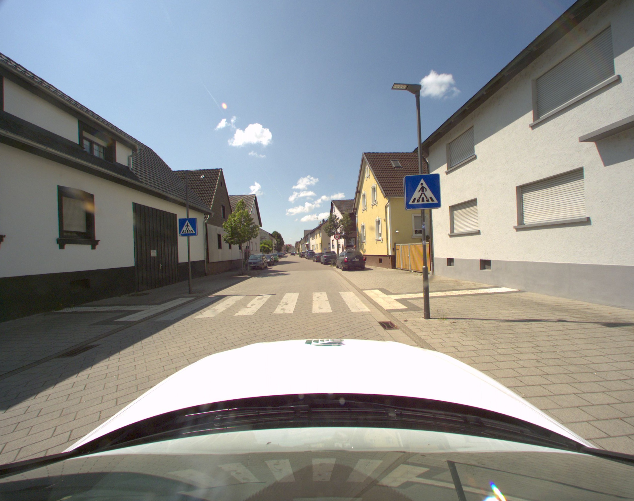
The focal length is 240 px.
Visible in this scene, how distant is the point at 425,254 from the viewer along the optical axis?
13.4 meters

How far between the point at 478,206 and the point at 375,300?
578 centimetres

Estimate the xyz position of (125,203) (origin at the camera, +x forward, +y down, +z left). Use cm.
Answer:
(1012, -193, 837)

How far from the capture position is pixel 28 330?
5380 millimetres

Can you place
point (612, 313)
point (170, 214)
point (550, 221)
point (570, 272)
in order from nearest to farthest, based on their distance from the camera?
point (612, 313)
point (570, 272)
point (550, 221)
point (170, 214)

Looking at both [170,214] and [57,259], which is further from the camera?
[170,214]

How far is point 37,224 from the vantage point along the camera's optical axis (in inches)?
269

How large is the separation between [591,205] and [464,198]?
4.47m

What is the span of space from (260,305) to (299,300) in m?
1.26

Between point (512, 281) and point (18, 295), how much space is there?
47.2 feet

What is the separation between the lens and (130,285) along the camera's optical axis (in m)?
10.1

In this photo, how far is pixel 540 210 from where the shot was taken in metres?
6.96

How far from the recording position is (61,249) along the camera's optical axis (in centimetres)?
745

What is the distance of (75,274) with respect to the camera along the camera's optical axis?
7844 mm

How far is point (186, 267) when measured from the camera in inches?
582

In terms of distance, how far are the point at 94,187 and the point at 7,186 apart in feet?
8.47

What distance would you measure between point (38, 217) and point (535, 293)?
47.8 ft

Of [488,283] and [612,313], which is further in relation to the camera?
[488,283]

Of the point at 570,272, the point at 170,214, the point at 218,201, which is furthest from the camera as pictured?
the point at 218,201

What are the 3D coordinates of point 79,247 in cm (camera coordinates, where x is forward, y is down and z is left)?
(805, -5, 820)

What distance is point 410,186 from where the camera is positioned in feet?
17.2

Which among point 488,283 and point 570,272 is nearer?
point 570,272

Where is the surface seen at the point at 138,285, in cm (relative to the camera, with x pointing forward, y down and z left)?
(1072, 163, 826)
